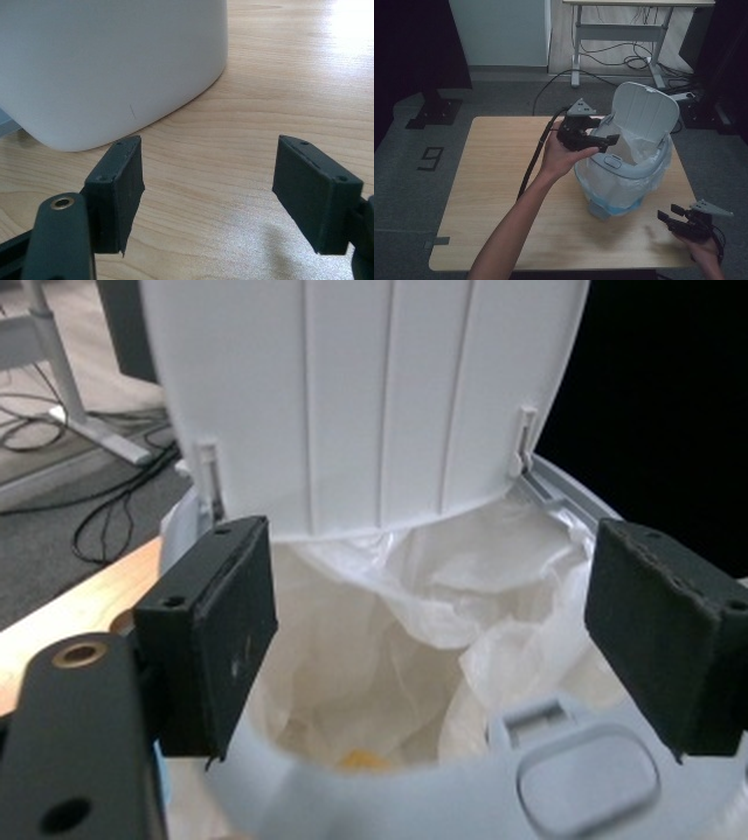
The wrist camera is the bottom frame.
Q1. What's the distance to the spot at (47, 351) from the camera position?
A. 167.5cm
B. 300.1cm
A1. A. 167.5cm

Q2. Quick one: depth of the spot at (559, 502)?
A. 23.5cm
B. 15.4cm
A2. A. 23.5cm

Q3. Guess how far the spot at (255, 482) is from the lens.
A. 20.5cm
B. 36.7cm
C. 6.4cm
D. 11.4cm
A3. A. 20.5cm

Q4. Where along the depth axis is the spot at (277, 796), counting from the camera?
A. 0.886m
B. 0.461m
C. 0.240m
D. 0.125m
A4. D. 0.125m

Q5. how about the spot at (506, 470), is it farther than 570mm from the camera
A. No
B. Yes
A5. A. No

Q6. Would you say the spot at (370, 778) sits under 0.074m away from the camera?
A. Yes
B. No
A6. B. No

